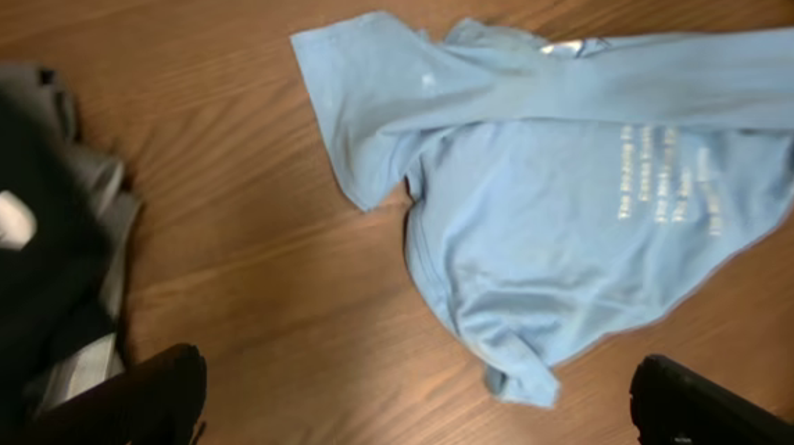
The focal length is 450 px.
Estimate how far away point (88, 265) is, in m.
0.26
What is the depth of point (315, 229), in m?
0.38
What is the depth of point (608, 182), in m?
0.43
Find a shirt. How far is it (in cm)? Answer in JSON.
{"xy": [573, 223], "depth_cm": 42.2}
